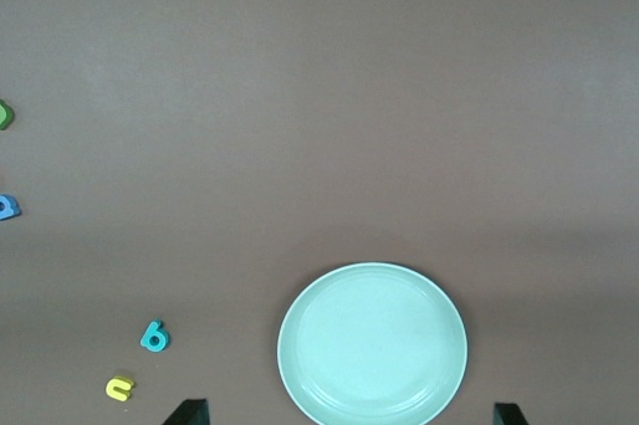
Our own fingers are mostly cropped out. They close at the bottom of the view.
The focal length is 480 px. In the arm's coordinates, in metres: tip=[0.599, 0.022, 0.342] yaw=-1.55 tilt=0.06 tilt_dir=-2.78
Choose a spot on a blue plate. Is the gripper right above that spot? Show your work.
Blue plate: at (372, 351)
Going straight down, the gripper lands at: (367, 240)
Offset right in the image ≈ 0.003 m
Offset up in the image ≈ -0.123 m
Image right, in the arm's axes = (cos(yaw), sin(yaw)) = (cos(-1.55), sin(-1.55)) = (0.021, -1.000)
Image up, in the arm's axes = (-sin(yaw), cos(yaw)) = (1.000, 0.021)
Move = offset right * image right + offset up * image up = 0.003 * (0.021, -1.000) + (-0.123) * (1.000, 0.021) = (-0.123, -0.006) m
Goal = tip + move = (0.599, 0.022) + (-0.123, -0.006) = (0.476, 0.016) m
Distance to move = sqrt((-0.123)^2 + (-0.006)^2) = 0.123 m
Lined up (within 0.02 m)? 0.123 >= 0.02, so no
